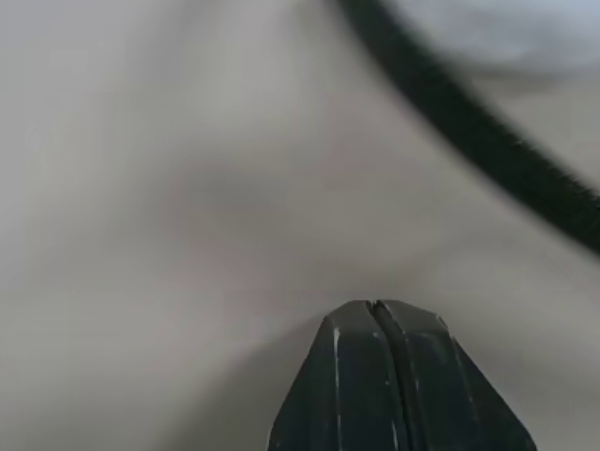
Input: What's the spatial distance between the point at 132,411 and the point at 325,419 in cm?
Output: 4.0 cm
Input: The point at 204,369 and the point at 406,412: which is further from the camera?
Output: the point at 204,369
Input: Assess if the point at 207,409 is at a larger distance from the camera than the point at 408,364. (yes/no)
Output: yes
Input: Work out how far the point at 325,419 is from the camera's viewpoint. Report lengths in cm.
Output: 6.5 cm
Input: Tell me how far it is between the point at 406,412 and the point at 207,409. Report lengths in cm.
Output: 3.8 cm
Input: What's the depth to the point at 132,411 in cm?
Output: 9.2 cm
